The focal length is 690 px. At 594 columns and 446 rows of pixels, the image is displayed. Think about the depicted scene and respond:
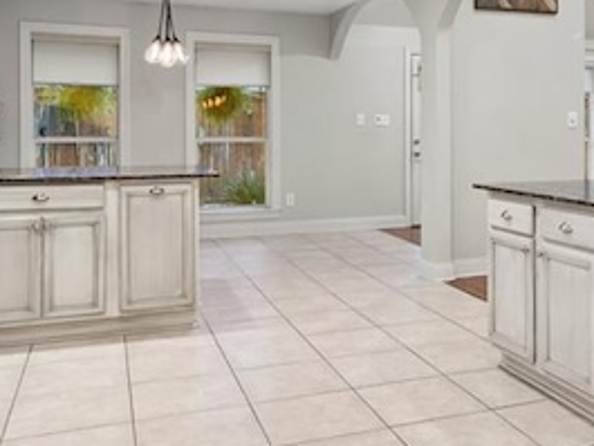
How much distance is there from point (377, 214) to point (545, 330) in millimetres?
4993

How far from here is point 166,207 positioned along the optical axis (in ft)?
13.9

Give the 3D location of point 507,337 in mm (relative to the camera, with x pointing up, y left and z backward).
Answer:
(-538, -1002, -3242)

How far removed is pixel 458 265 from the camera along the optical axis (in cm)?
539

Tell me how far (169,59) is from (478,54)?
245cm

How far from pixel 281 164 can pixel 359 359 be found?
13.6 ft

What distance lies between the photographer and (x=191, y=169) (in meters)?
4.49

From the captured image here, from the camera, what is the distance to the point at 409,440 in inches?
107

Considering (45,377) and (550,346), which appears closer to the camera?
(550,346)

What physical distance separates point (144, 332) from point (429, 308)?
176cm

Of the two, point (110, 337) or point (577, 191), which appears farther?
point (110, 337)

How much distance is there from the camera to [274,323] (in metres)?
4.40

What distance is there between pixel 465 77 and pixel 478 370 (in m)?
2.61

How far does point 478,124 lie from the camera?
17.3 ft

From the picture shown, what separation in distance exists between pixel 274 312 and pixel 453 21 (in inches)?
98.7

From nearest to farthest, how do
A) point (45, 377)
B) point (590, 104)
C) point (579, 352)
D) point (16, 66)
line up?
point (579, 352) → point (45, 377) → point (16, 66) → point (590, 104)

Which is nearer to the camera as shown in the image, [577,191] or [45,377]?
[577,191]

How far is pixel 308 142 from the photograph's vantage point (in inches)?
299

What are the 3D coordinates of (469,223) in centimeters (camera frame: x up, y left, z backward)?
(0, -138, -541)

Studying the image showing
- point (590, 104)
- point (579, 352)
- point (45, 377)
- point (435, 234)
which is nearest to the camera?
point (579, 352)

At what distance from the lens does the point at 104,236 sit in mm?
4160

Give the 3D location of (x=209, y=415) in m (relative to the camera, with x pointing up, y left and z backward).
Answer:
(-0.79, 0.34, -3.09)

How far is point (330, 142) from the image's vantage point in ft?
25.1
